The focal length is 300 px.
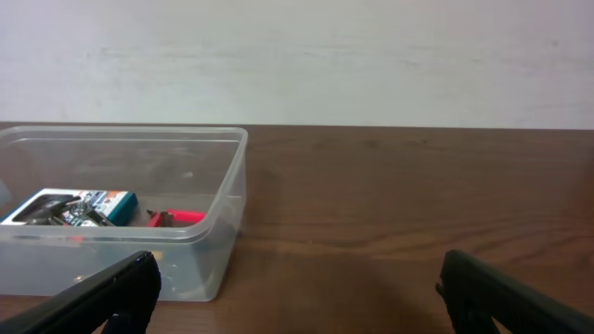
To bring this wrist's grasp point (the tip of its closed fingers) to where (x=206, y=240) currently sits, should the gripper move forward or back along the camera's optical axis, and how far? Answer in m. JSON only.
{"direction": "forward", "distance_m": 0.133}

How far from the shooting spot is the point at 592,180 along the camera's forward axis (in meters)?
0.431

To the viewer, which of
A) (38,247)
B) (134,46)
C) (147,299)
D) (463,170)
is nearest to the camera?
(147,299)

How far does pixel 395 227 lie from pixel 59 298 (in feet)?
1.117

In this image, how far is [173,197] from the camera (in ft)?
1.356

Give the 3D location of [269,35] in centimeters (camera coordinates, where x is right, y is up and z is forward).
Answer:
(-4.4, 23.1, 53.4)

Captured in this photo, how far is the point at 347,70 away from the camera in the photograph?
55.8cm

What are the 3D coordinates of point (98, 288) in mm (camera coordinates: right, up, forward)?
(-45, -28, 69)

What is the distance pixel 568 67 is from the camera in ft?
1.733

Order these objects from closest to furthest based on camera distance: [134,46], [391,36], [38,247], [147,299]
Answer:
1. [147,299]
2. [38,247]
3. [391,36]
4. [134,46]

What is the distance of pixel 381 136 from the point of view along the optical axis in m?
0.566

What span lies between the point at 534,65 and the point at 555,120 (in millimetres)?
127

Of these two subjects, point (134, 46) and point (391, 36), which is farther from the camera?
point (134, 46)

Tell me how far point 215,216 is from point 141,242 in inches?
2.21

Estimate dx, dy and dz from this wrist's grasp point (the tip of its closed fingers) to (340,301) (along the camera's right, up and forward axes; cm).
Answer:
(4.2, -8.8, 17.8)

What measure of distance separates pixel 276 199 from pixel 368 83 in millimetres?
304

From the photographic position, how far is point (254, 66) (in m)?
0.563

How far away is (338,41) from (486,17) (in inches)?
9.76

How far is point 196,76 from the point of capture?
0.581 m

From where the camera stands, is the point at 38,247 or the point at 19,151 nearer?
the point at 38,247

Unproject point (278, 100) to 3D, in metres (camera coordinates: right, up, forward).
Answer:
(-0.030, 0.128, 0.595)

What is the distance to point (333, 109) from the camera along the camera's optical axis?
1.958 feet

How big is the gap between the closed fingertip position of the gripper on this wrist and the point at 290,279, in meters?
0.214

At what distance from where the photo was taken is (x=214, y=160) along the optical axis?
1.271ft

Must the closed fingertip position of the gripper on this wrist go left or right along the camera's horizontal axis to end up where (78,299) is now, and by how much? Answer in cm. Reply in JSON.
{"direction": "left", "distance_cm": 4.6}

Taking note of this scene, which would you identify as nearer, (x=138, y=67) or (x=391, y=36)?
(x=391, y=36)

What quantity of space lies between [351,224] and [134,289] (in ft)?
0.994
